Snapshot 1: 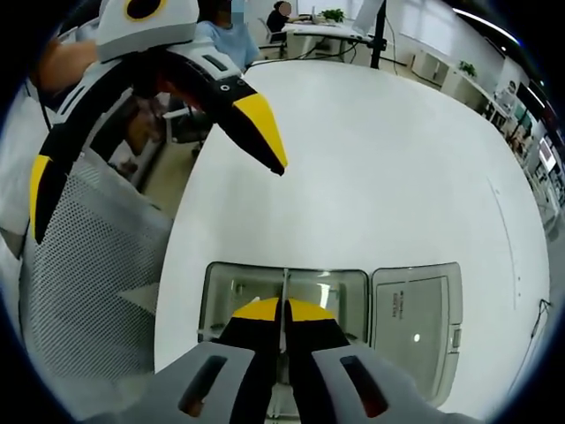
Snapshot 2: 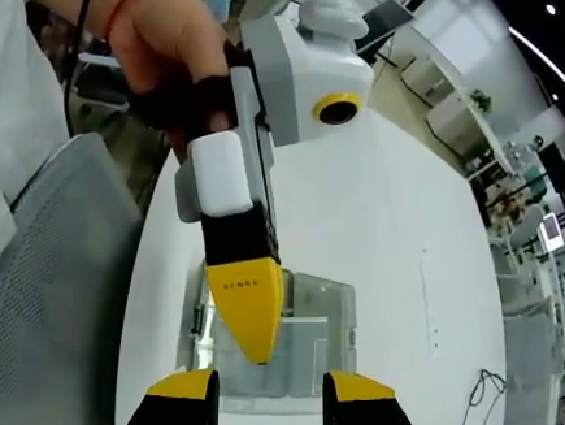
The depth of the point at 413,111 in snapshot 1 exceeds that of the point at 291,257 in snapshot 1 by 12.3 centimeters.
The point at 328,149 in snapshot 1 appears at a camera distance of 23.4 centimeters.
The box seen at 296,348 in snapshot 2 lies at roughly 31.4 centimeters from the camera.
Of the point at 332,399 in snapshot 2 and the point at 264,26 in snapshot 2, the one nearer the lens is the point at 332,399 in snapshot 2.
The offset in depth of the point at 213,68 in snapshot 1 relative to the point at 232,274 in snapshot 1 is -4.4 centimeters.
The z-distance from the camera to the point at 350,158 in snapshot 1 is 22.6 centimeters.
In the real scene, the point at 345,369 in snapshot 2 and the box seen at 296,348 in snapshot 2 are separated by 9.1 centimeters, point to point.
